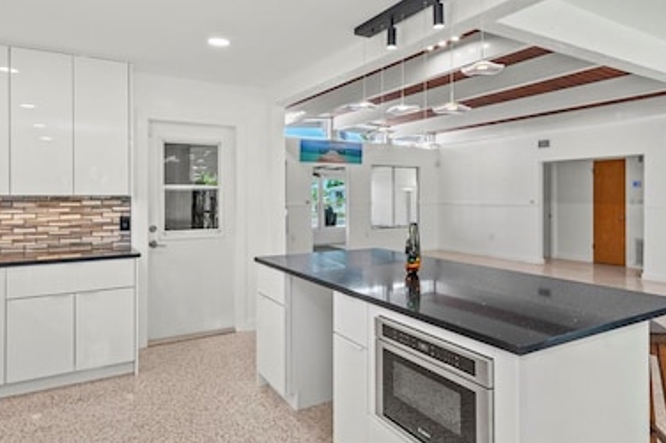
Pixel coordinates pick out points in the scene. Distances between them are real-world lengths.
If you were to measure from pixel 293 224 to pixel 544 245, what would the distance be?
16.5ft

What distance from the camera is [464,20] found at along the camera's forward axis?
2588 millimetres

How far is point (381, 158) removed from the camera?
34.6 ft

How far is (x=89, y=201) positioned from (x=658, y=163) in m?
7.65

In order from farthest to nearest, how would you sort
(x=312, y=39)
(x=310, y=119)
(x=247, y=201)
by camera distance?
(x=310, y=119), (x=247, y=201), (x=312, y=39)

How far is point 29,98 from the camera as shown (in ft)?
12.4

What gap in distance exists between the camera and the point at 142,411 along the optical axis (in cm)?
330

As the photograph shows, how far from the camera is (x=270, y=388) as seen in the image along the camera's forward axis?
363 centimetres

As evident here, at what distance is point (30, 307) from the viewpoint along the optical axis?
3.52 meters

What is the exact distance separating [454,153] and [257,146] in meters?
6.98

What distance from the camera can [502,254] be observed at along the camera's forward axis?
397 inches

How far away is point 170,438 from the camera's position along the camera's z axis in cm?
293

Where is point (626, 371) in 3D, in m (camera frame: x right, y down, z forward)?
(1.07, 0.54, 1.86)

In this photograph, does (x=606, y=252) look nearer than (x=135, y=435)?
No

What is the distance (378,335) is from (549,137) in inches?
314

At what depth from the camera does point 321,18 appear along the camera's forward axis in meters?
3.11

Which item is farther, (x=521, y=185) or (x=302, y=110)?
(x=521, y=185)

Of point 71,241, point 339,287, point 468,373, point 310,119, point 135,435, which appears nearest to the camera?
point 468,373

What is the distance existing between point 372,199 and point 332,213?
1.18 metres

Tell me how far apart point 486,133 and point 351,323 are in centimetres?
811

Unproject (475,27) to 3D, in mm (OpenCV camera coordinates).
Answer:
(781, -1062, 2688)

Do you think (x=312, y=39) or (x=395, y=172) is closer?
(x=312, y=39)

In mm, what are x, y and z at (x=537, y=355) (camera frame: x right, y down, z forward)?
(648, 418, 1617)
